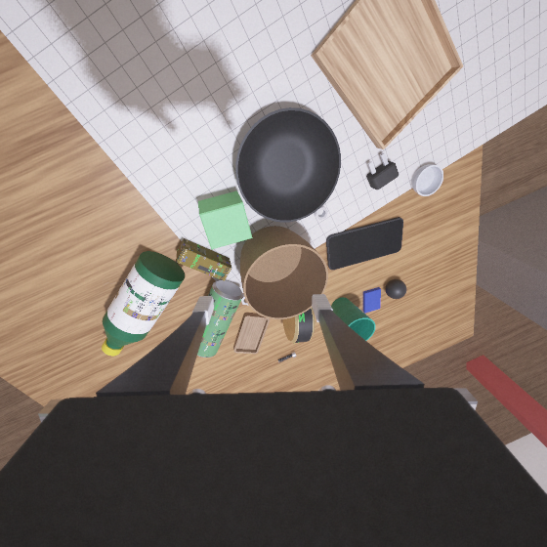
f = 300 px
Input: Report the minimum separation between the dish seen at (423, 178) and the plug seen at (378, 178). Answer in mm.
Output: Approximately 39 mm
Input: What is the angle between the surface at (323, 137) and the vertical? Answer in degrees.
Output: Approximately 38°
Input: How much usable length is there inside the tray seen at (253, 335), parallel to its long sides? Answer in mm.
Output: Approximately 84 mm
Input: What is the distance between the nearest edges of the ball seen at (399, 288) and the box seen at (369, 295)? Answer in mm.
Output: Approximately 8 mm
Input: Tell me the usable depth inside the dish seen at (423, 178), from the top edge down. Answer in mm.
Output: Approximately 15 mm
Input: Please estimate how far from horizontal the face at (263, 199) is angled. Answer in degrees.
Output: Approximately 42°
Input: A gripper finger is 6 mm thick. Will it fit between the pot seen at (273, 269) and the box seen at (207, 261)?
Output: Yep
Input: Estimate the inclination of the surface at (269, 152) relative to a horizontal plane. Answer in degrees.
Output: Approximately 0°
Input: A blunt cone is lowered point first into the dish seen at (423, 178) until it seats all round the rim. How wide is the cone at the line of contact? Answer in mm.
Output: Approximately 45 mm
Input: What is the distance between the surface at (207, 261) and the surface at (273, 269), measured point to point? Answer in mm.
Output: Approximately 123 mm
